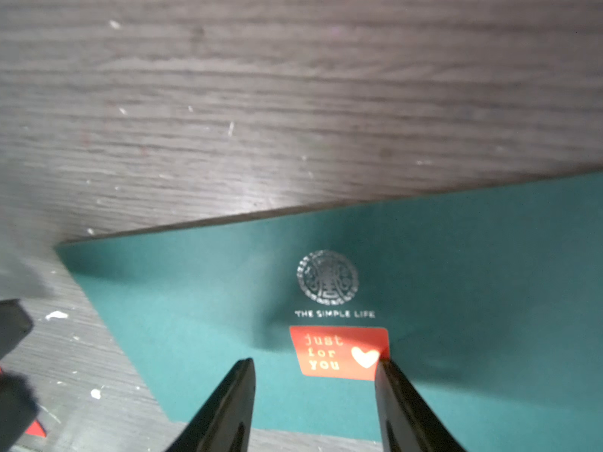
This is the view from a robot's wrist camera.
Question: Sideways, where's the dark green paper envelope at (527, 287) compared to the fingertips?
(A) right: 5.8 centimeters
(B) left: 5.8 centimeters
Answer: A

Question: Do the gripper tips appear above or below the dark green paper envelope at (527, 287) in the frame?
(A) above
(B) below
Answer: B

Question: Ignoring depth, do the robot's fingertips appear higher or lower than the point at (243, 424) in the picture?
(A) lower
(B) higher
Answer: B

